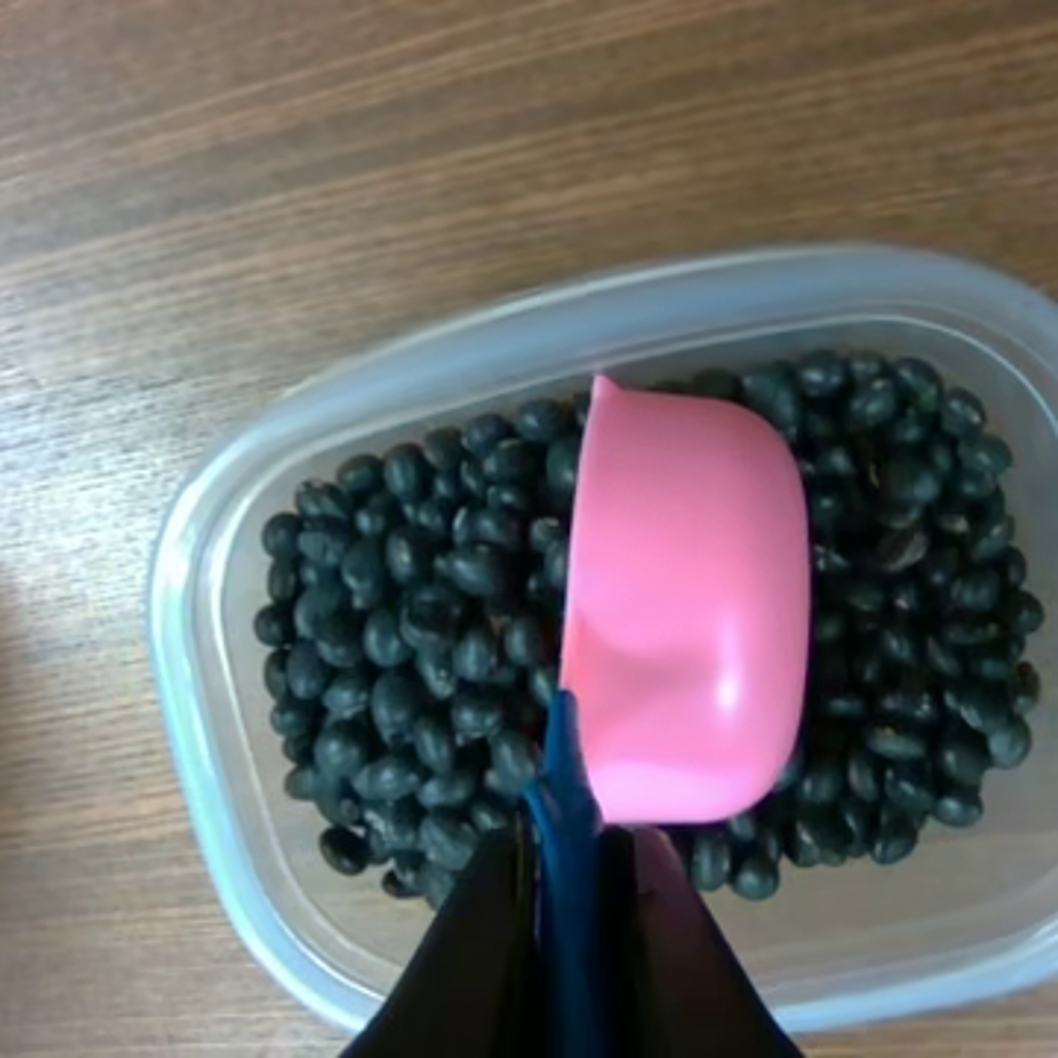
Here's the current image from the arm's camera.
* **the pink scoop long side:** 2.6 in
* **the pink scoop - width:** 1.4 in
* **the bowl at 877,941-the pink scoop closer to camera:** the pink scoop
